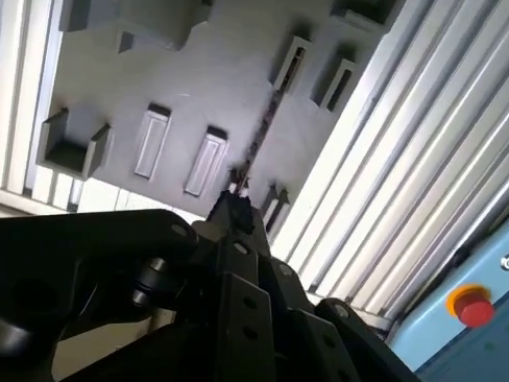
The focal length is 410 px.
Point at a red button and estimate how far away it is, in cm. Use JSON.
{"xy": [473, 308], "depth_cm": 34.7}
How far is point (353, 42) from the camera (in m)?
0.287
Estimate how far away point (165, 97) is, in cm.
30.7
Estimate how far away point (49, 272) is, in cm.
7.6
